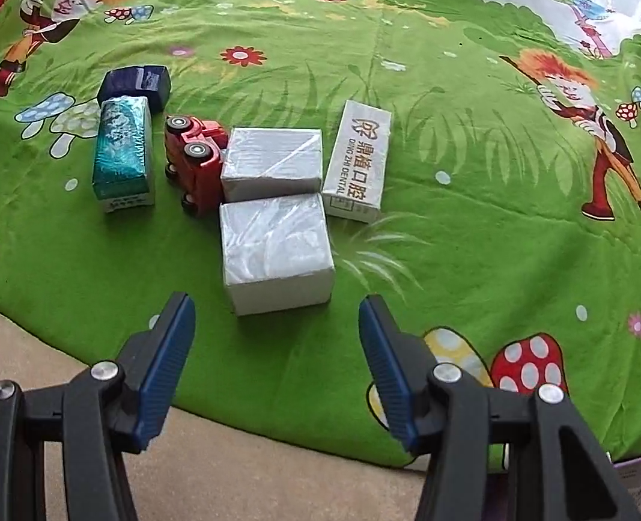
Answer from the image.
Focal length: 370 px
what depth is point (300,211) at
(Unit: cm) Point (300,211) sits about 15 centimetres away.
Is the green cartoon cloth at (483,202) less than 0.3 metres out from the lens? yep
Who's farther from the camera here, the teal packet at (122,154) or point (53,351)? The teal packet at (122,154) sits farther back.
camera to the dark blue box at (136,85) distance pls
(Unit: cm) I'd estimate 20 centimetres.
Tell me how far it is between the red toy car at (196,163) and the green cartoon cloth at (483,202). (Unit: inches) roughly 7 inches
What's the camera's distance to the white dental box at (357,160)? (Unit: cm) Approximately 19 centimetres.
